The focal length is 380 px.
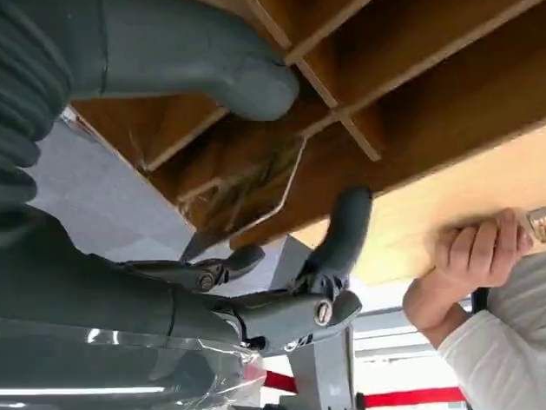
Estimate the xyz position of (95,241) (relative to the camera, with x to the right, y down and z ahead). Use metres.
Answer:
(-1.110, 0.232, 2.412)

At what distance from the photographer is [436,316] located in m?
0.657

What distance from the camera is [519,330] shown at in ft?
2.226

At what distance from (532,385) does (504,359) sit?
53 millimetres

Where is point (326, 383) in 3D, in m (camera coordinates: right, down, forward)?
(0.179, 0.593, 1.231)

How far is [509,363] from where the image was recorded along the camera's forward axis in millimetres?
625

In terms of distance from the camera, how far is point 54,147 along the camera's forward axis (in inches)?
63.46

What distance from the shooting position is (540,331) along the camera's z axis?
650 mm

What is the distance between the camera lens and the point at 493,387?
62.0 cm

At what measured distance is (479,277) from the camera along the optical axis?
444 mm

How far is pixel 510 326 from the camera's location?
2.262 ft

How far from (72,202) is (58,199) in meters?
0.065

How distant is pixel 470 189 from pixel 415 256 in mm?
180

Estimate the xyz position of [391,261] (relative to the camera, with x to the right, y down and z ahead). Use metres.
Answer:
(0.179, 0.085, 0.560)

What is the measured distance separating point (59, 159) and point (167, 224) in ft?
2.268

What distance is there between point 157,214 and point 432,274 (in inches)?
69.77

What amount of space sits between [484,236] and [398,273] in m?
0.197

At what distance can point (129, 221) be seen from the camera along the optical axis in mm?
2179
